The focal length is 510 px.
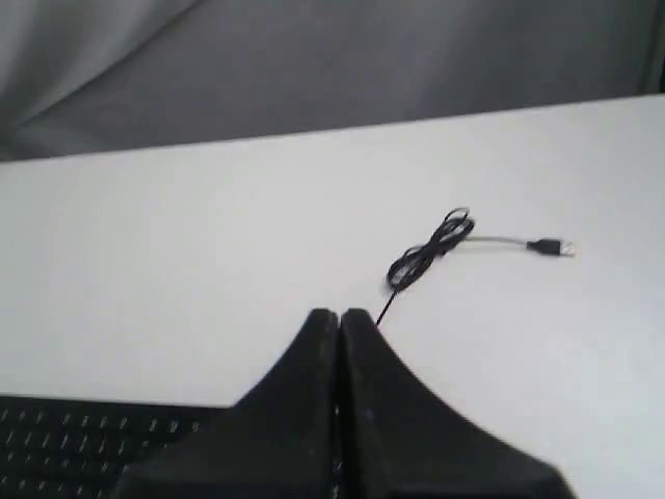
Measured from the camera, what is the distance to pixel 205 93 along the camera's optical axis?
127.5 cm

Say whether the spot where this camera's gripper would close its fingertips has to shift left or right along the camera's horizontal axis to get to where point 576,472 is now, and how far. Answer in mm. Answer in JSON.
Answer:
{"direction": "right", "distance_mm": 171}

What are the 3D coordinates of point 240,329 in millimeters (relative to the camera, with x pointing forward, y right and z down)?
(509, -91, 100)

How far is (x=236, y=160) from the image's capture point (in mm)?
714

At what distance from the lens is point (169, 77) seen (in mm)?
1248

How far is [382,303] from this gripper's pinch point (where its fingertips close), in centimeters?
38.0

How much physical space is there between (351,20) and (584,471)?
3.206 feet

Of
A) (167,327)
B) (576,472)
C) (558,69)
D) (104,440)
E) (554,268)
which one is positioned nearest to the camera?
(576,472)

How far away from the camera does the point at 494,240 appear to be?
519 millimetres

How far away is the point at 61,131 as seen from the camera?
4.557 feet

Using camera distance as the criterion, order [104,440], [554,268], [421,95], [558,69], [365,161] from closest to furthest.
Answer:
[104,440] < [554,268] < [365,161] < [558,69] < [421,95]

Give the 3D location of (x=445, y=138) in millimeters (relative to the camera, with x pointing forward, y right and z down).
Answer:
(651, 144, -113)

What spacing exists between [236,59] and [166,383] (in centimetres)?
90.0

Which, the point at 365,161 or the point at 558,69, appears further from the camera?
the point at 558,69

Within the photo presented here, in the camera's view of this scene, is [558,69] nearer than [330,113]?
Yes

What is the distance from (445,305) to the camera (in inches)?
18.85

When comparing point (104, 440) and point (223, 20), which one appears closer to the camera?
point (104, 440)

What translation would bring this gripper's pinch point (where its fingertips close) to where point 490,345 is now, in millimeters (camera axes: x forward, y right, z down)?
(322, 135, 67)

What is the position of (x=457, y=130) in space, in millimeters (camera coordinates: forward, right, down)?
(658, 161, -125)

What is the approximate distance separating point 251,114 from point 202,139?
16.7 centimetres

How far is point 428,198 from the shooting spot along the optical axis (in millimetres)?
582

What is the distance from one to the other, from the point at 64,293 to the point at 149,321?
5.01 inches

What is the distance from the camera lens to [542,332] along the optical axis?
441 millimetres

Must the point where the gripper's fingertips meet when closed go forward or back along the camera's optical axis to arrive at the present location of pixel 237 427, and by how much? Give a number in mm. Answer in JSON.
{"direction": "back", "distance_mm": 54}

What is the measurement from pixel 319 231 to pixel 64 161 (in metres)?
0.47

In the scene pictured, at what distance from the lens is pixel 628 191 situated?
0.53 metres

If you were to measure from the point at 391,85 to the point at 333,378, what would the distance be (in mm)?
1190
